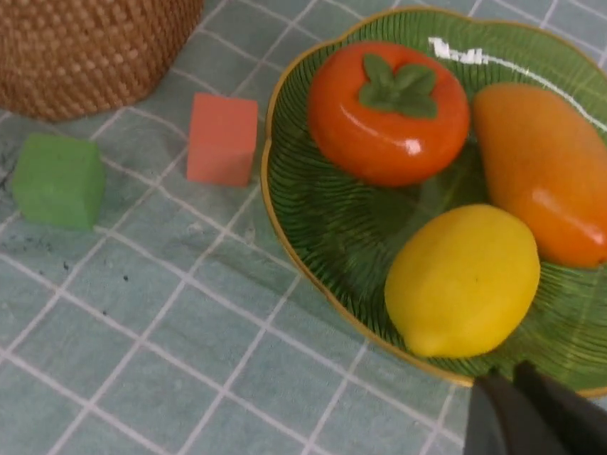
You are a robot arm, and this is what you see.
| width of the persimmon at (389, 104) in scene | 87 mm |
